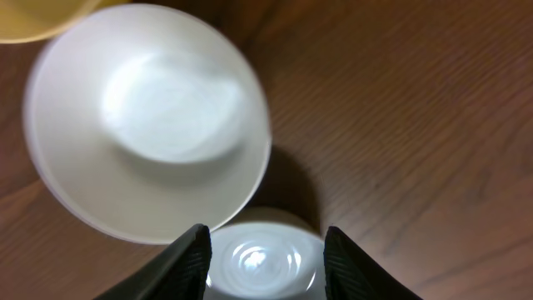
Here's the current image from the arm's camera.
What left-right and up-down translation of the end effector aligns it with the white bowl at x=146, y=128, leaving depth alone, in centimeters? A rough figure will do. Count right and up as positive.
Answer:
-8, 1
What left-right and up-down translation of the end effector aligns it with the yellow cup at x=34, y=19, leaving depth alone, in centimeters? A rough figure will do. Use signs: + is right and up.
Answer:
-13, 7
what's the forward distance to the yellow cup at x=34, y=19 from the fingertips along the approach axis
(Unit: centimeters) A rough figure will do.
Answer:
9
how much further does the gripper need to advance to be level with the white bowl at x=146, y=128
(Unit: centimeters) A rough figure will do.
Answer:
10
